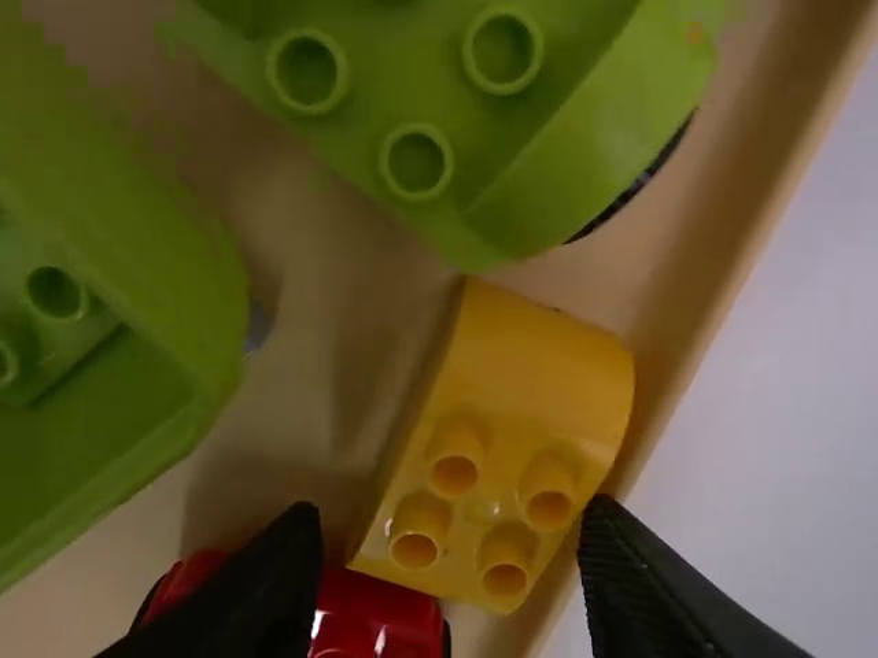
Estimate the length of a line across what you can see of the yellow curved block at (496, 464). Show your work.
Actual size ≈ 5.2 cm
Edge pixels: (436, 595), (566, 316)
Size in the image = √((566 - 436)² + (595 - 316)²) = 308 px
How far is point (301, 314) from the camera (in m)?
0.094
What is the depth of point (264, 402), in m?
0.100
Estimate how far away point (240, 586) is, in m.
0.064
